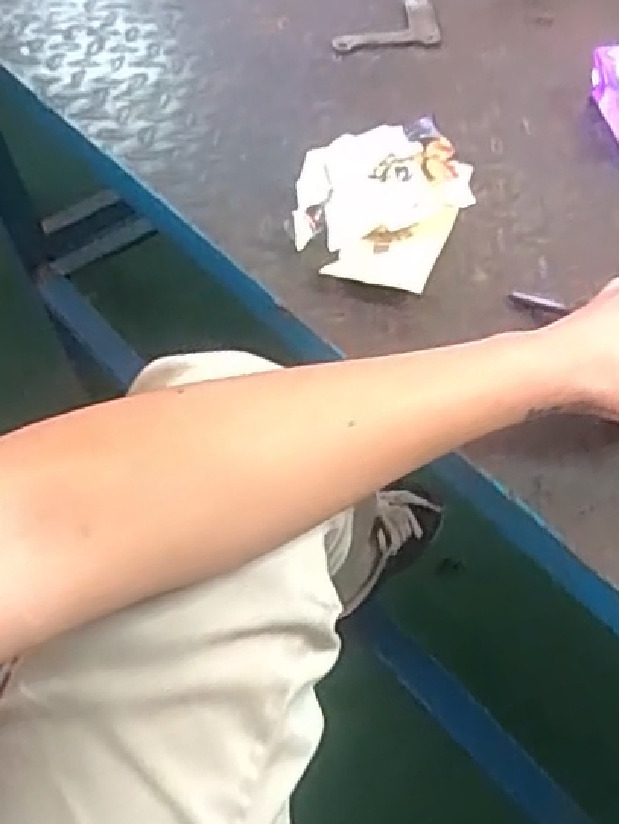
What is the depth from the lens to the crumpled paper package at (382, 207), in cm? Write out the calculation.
Edge pixels: (296, 203), (474, 203)
Physical span parallel to the image plane ≈ 12.0 cm
Span in the image = 474 − 296 = 178 px
Focal length ≈ 860 px
Distance from the camera = focal length × physical span / span in the image = 860 × 12.0 / 178 = 58.0 cm
